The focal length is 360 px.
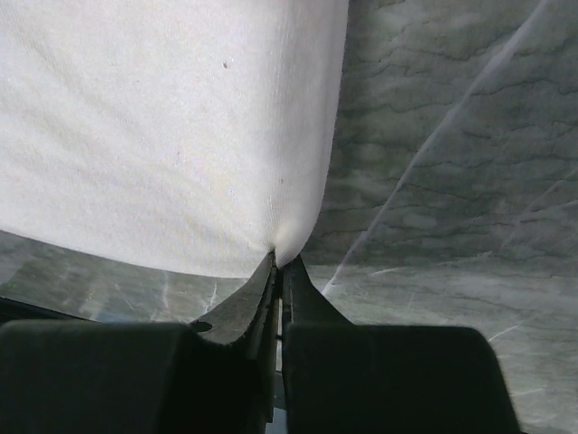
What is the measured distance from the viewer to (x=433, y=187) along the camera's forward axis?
10.3 cm

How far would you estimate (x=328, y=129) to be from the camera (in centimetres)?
9.5

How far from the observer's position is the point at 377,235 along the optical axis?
0.125m

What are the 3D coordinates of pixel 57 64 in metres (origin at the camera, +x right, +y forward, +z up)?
(-0.066, 0.098, 0.042)

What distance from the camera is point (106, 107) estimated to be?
10.4cm

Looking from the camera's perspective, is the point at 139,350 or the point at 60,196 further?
the point at 60,196

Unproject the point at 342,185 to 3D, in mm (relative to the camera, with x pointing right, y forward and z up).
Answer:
(15, 112, 9)

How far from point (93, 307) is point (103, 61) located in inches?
10.72

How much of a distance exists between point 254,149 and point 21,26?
68mm

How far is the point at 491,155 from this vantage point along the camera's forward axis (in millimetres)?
90

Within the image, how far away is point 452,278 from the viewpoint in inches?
5.20

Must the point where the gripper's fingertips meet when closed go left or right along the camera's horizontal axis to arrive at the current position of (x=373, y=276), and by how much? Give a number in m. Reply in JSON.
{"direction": "right", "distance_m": 0.037}

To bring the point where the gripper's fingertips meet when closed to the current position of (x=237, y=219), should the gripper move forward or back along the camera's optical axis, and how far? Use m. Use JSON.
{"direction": "back", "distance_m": 0.021}

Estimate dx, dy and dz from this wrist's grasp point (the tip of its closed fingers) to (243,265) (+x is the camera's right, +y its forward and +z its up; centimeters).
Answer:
(-1.7, 0.2, -0.3)

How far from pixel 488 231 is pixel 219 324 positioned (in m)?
0.085

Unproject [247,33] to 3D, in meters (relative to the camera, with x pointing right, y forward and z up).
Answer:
(-0.011, 0.080, 0.041)

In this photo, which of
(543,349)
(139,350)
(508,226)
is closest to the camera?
(139,350)

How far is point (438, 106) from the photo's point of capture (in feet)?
0.274

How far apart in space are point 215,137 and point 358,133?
1.62 inches

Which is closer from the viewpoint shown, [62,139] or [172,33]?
[172,33]

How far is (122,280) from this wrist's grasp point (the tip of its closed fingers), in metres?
0.138

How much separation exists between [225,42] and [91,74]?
4.3 centimetres

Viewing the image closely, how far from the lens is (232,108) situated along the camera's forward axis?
0.095 meters

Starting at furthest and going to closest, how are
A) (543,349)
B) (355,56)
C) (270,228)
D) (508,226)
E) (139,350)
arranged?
(543,349)
(270,228)
(508,226)
(355,56)
(139,350)

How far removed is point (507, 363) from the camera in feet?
0.563

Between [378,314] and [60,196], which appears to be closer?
[60,196]

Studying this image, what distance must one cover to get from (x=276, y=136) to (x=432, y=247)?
0.217 ft
